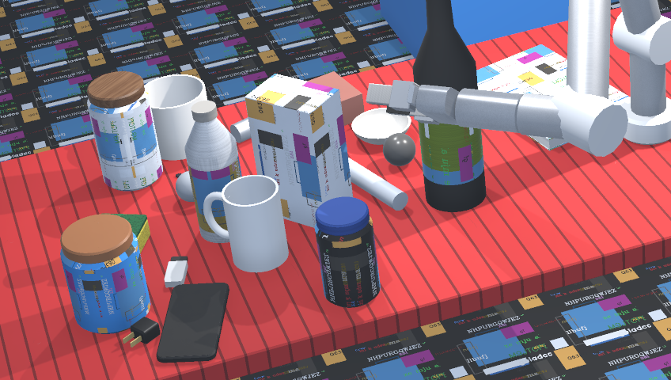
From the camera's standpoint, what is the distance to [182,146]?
7.687 ft

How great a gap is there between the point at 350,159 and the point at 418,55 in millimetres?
222

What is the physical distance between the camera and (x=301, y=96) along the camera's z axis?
6.932ft

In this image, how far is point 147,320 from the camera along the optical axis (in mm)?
2027

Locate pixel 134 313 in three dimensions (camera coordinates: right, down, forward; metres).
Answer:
(-0.233, 0.143, 2.035)

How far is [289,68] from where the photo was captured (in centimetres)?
403.8

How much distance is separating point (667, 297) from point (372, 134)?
1019 mm

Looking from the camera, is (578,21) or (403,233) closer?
(578,21)

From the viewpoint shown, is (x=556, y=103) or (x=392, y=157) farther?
(x=392, y=157)

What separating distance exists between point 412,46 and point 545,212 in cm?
187.7

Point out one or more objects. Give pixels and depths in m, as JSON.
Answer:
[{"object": "phone", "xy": [193, 323], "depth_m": 2.028}, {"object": "charger", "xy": [143, 332], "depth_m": 2.009}]

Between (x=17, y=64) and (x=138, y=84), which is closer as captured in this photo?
(x=138, y=84)

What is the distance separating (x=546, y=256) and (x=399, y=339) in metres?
1.097

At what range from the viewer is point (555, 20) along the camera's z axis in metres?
3.793

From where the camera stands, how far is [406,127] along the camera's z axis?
2.316 meters

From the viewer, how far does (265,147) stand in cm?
215.5

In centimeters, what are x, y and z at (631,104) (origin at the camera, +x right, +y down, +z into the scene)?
(38.0, -11.0, 225.3)

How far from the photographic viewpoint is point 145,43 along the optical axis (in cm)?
422.5
